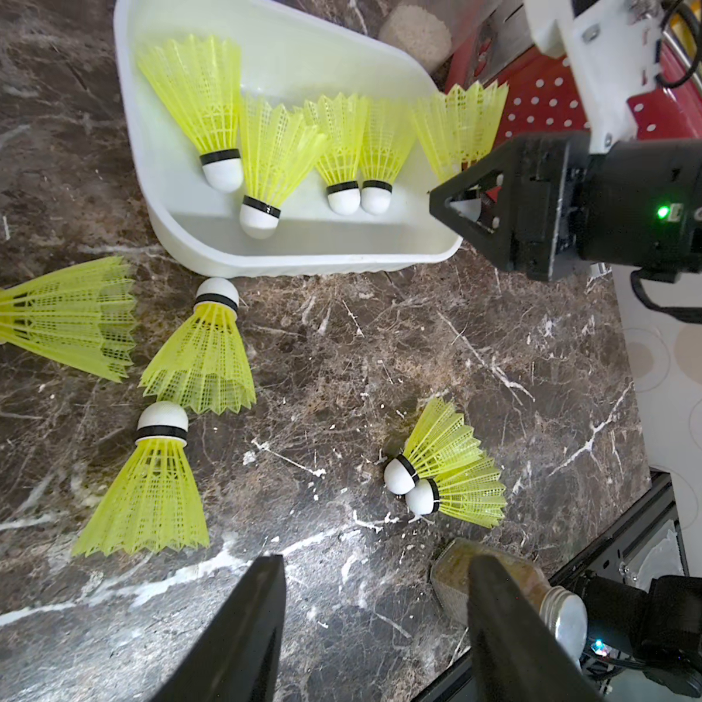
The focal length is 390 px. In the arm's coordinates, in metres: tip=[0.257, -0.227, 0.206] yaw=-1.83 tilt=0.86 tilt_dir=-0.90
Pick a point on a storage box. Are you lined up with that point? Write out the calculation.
Storage box: pixel (304, 261)
Spot straight below the gripper: (201, 483)
Offset right in the picture ~ 0.037 m
Offset up in the picture ~ 0.128 m
Picture right, in the arm's axes = (cos(yaw), sin(yaw)) = (cos(-1.83), sin(-1.83)) = (-0.256, -0.967)
Picture up, in the arm's axes = (-sin(yaw), cos(yaw)) = (0.967, -0.256)
Move = offset right * picture right + offset up * picture up = 0.037 * (-0.256, -0.967) + 0.128 * (0.967, -0.256) = (0.114, -0.069) m
Goal = tip + move = (0.257, -0.227) + (0.114, -0.069) = (0.371, -0.296) m
Distance to move = sqrt(0.114**2 + (-0.069)**2) = 0.133 m
Lined up (within 0.02 m)? 0.133 >= 0.02, so no
